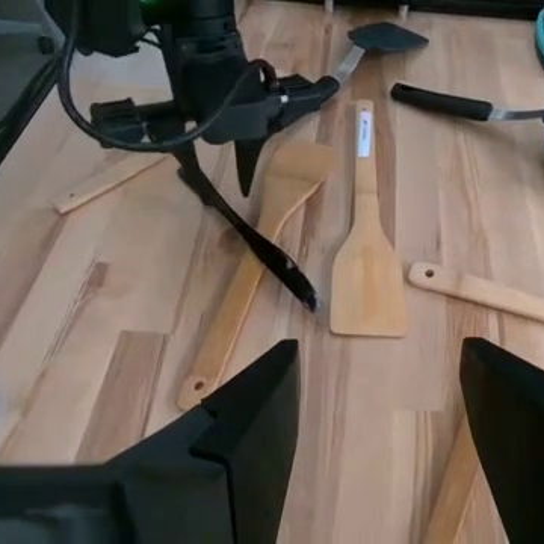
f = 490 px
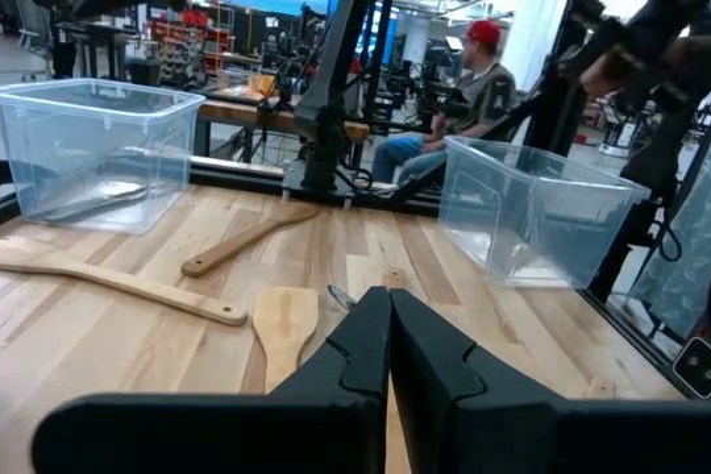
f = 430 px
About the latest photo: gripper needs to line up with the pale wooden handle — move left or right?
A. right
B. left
B.
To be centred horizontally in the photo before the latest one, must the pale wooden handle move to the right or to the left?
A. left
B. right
A.
